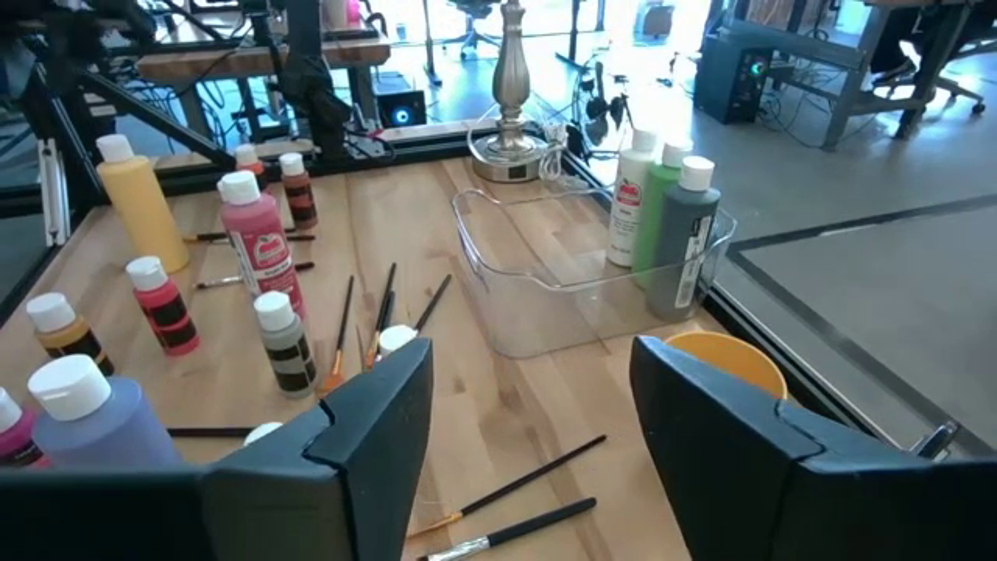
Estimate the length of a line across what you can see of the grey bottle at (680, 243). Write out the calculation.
Physical span ≈ 16.1 cm
Opposite edges: (663, 318), (700, 158)
Apparent span = √((700 − 663)² + (318 − 158)²) = 164 px
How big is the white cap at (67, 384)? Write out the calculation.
Physical span ≈ 3.3 cm
Opposite edges: (52, 361), (87, 415)
Apparent span = √((87 − 52)² + (415 − 361)²) = 64 px
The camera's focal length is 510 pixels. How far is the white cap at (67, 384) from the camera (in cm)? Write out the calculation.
Distance from the camera = focal length × physical span / apparent span = 510 × 3.3 / 64 = 26.3 cm
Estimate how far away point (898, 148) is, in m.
3.032
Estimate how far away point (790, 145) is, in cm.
309.0
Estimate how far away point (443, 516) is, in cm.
35.9
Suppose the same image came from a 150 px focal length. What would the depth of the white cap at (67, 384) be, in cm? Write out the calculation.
Distance from the camera = focal length × physical span / apparent span = 150 × 3.3 / 64 = 7.7 cm
